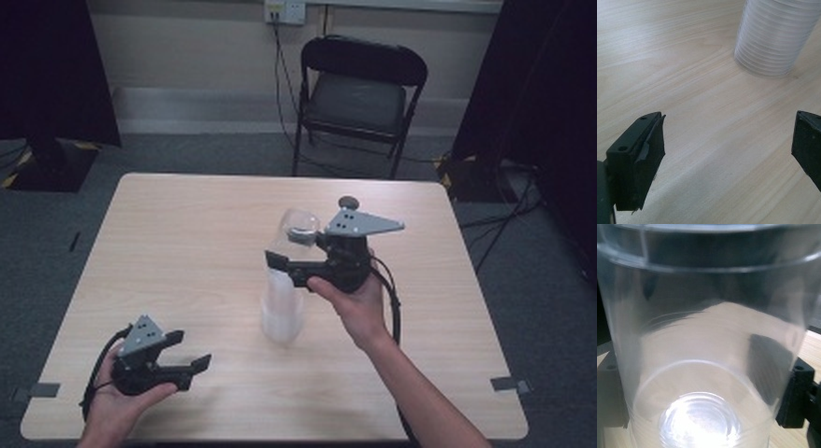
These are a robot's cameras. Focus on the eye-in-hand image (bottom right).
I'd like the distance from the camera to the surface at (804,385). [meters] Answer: The camera is 0.081 meters from the surface at (804,385).
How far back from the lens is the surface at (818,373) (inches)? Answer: The depth is 15.6 inches.
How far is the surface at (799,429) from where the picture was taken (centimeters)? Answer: About 30.8 centimeters.
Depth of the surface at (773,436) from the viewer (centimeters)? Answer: Close to 30.1 centimeters.
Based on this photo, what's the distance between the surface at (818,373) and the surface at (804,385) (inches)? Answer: ~14.0 inches
